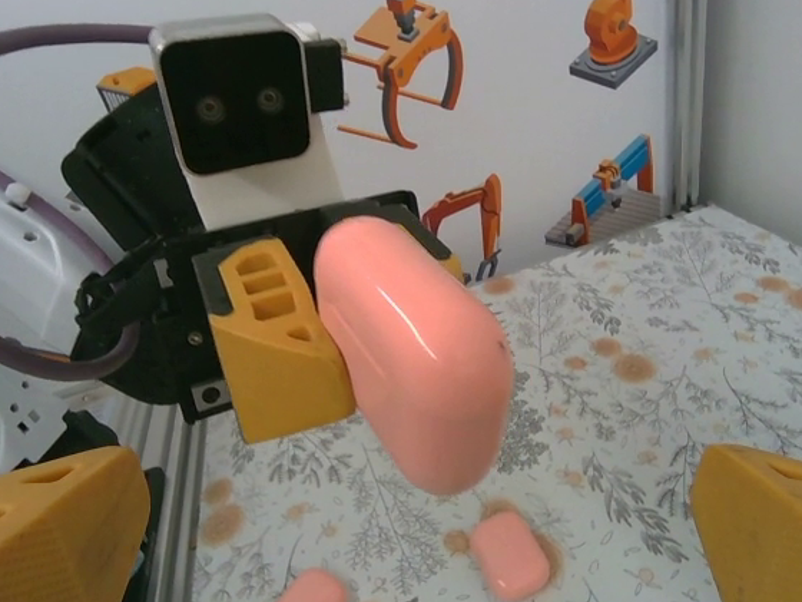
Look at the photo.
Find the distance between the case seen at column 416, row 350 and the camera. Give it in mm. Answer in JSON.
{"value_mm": 98}
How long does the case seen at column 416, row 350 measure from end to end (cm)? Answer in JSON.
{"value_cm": 5.9}
